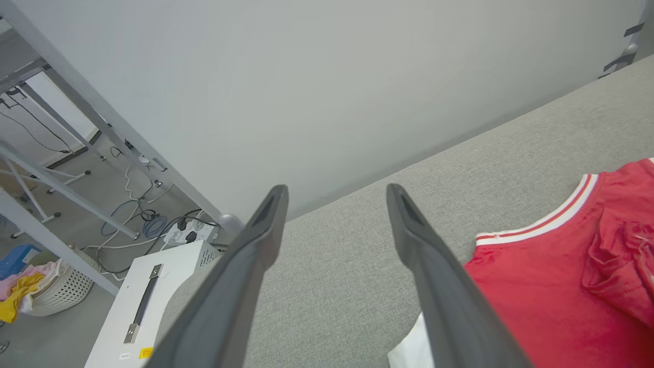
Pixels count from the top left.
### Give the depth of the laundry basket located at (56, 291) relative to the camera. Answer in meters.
0.858 meters

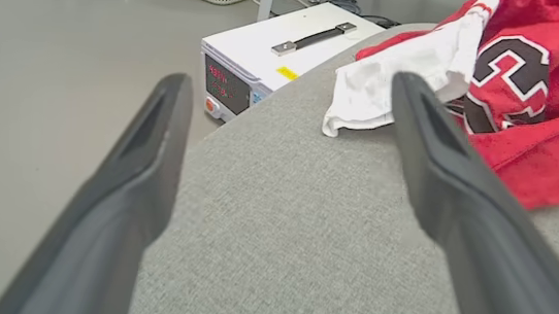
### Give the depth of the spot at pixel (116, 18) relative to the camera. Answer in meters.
1.416 meters

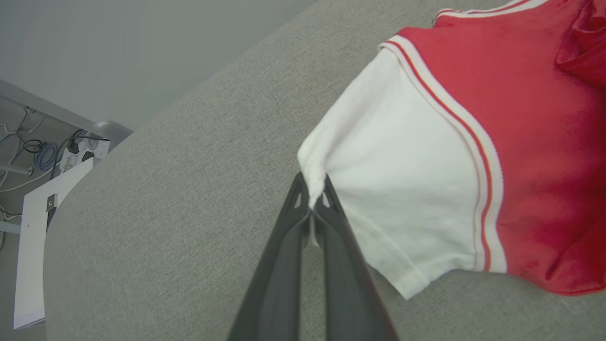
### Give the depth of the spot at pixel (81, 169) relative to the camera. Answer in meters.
0.550 meters

